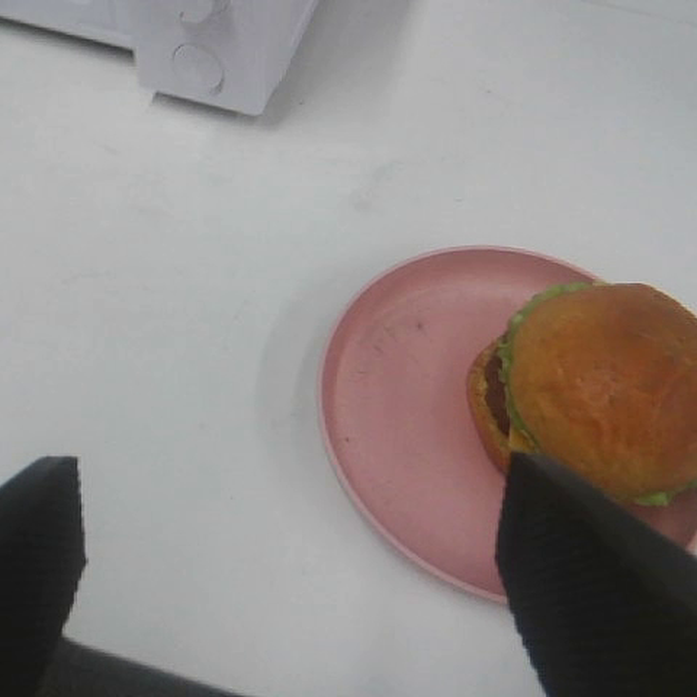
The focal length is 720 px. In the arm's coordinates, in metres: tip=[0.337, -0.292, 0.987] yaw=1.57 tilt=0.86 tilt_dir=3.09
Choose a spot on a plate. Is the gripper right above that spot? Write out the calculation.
Plate: at (400, 400)
Spot straight below the gripper: (246, 638)
Gap right in the picture ≈ 0.084 m
Gap up in the picture ≈ 0.122 m
Picture right, in the arm's axes = (cos(yaw), sin(yaw)) = (cos(1.57), sin(1.57)) = (0.001, 1.000)
Picture up, in the arm's axes = (-sin(yaw), cos(yaw)) = (-1.000, 0.001)
Move = gap right · picture right + gap up · picture up = 0.084 · (0.001, 1.000) + 0.122 · (-1.000, 0.001) = (-0.122, 0.084) m
New position = tip + move = (0.337, -0.292) + (-0.122, 0.084) = (0.215, -0.208) m
Length of the move = √((-0.122)² + 0.084²) = 0.148 m
Lined up (within 0.02 m)? 0.148 ≥ 0.02, so no
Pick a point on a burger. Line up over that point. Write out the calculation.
Burger: at (610, 389)
Spot straight below the gripper: (246, 638)
Gap right in the picture ≈ 0.154 m
Gap up in the picture ≈ 0.093 m
Picture right, in the arm's axes = (cos(yaw), sin(yaw)) = (cos(1.57), sin(1.57)) = (0.001, 1.000)
Picture up, in the arm's axes = (-sin(yaw), cos(yaw)) = (-1.000, 0.001)
Move = gap right · picture right + gap up · picture up = 0.154 · (0.001, 1.000) + 0.093 · (-1.000, 0.001) = (-0.093, 0.154) m
New position = tip + move = (0.337, -0.292) + (-0.093, 0.154) = (0.244, -0.138) m
Length of the move = √((-0.093)² + 0.154²) = 0.180 m
Lined up before moving (within 0.02 m)? 0.180 ≥ 0.02, so no
